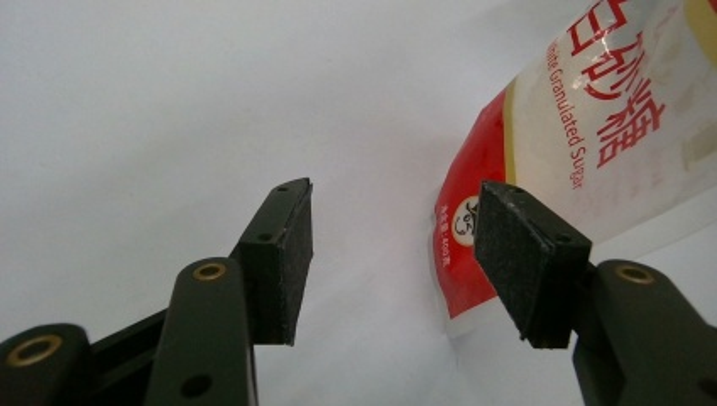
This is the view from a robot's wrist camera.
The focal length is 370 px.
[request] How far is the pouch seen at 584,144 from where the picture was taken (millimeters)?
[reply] 123 millimeters
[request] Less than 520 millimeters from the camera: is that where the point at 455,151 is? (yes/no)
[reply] Yes
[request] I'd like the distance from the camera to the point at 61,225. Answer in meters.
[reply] 0.156 meters
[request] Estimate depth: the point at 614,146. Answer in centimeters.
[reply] 11.0 centimeters
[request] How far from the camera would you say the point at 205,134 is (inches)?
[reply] 7.6 inches
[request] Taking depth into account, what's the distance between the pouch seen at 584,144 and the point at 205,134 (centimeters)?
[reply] 17.3 centimeters
